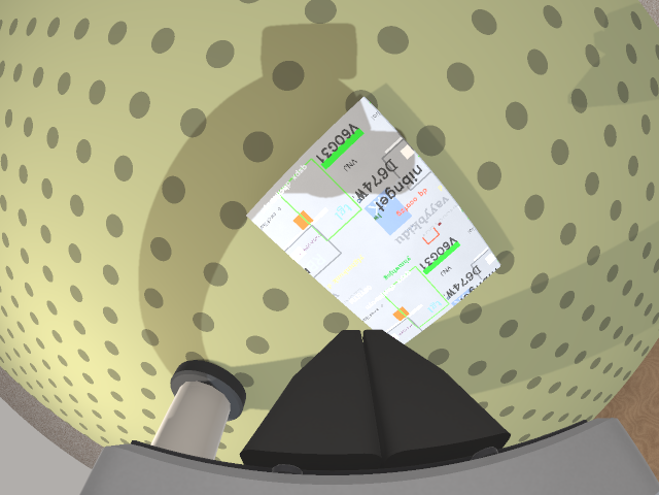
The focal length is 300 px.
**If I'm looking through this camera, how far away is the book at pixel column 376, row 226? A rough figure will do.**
21 cm

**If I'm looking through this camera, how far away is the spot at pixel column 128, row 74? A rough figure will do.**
18 cm

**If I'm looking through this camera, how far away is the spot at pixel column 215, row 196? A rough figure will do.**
22 cm

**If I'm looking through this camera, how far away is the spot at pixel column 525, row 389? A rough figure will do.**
30 cm

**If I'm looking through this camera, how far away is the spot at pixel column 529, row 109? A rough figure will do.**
19 cm

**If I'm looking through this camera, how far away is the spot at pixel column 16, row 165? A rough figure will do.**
21 cm

